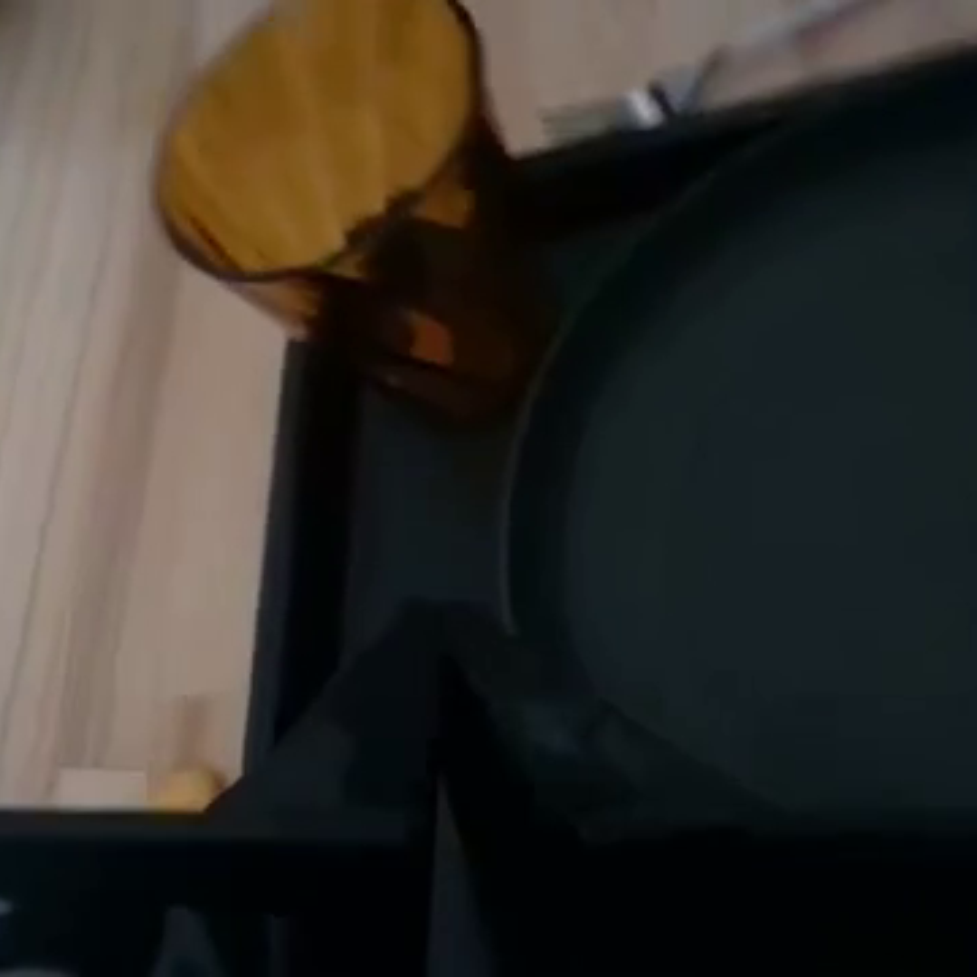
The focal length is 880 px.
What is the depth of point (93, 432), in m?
0.38
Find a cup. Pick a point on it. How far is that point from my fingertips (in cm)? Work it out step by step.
Where the fingertips would meet: pixel (449, 650), depth ≈ 11.0 cm
Cup: pixel (335, 166), depth ≈ 25.4 cm
Forward = object depth − fingertip depth = 25.4 − 11.0 = 14.4 cm
Right of the fingertips ≈ -2.0 cm
Down from the fingertips ≈ -11.4 cm
Distance = √(forward² + right² + down²) = √(14.4² + (-2.0)² + (-11.4)²) = 18.5 cm
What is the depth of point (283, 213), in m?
0.25
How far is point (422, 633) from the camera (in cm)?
9.4
